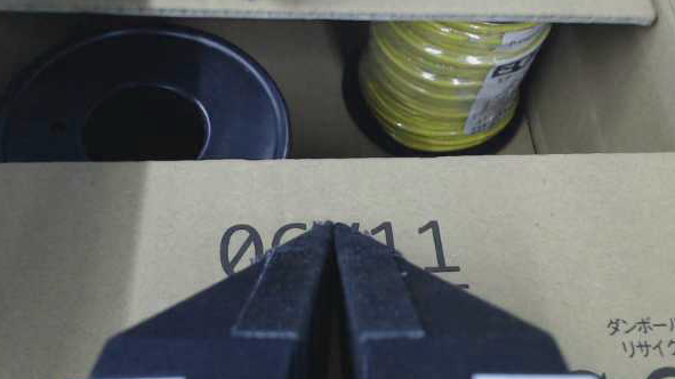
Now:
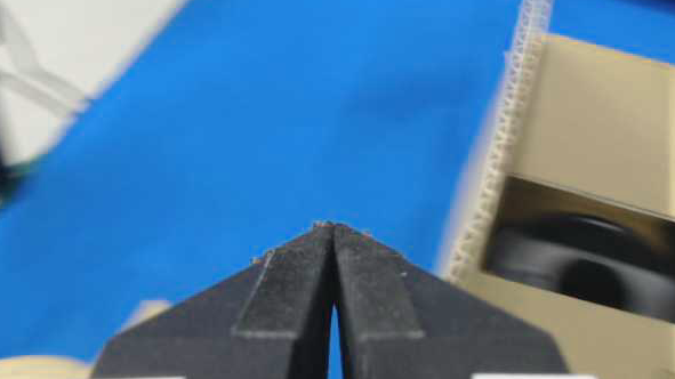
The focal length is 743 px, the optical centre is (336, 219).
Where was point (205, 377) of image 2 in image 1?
on the gripper
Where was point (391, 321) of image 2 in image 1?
on the gripper
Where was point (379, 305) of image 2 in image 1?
on the gripper
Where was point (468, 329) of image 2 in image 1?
on the gripper
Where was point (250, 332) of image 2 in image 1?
on the gripper
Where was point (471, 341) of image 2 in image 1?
on the gripper
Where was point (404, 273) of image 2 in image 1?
on the gripper
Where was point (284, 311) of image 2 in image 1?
on the gripper
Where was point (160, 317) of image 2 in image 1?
on the gripper
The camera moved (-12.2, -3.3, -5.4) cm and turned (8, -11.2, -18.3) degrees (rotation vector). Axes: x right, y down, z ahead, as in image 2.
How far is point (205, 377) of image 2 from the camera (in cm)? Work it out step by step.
Same point in image 1: it moves with the camera, so can't triangulate
Depth by eye ≈ 8.6 cm
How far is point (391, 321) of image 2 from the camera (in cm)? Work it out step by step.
Same point in image 1: it moves with the camera, so can't triangulate
Depth by eye ≈ 10.4 cm
